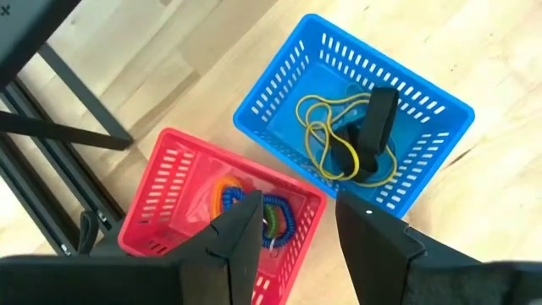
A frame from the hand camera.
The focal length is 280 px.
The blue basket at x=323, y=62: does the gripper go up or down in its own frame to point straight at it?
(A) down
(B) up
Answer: B
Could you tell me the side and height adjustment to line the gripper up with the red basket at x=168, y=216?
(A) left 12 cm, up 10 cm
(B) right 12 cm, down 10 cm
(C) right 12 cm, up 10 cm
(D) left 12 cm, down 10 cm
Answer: D
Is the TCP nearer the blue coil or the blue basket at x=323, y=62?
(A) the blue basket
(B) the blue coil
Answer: B
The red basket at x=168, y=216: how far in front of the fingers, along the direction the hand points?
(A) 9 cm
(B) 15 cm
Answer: B
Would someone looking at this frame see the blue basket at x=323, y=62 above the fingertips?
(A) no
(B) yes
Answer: B
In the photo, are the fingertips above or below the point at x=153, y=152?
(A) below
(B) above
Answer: A
